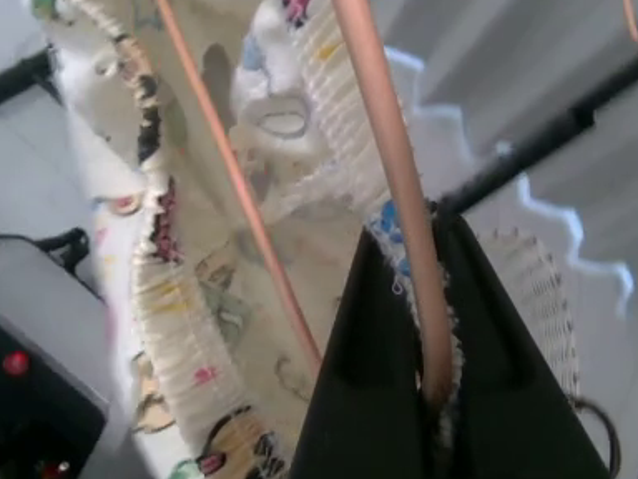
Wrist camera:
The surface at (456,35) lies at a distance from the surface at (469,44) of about 7 cm.
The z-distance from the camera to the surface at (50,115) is 106 cm.
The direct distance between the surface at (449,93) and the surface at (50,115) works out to 87 cm.
